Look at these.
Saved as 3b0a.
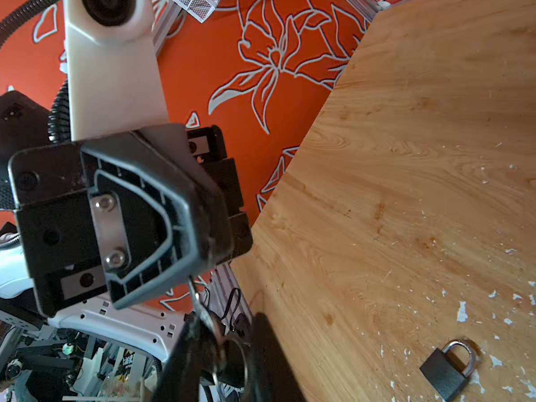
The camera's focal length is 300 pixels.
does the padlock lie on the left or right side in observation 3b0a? right
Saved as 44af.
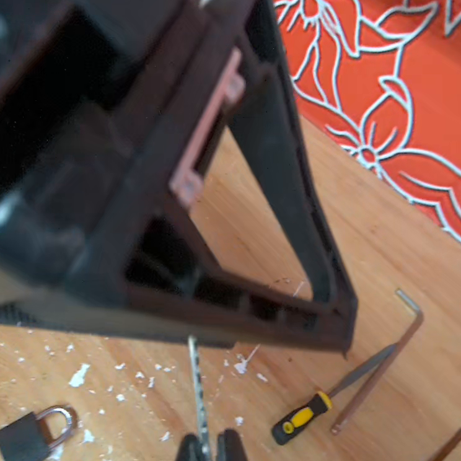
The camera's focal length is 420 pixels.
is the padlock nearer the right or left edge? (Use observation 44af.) left
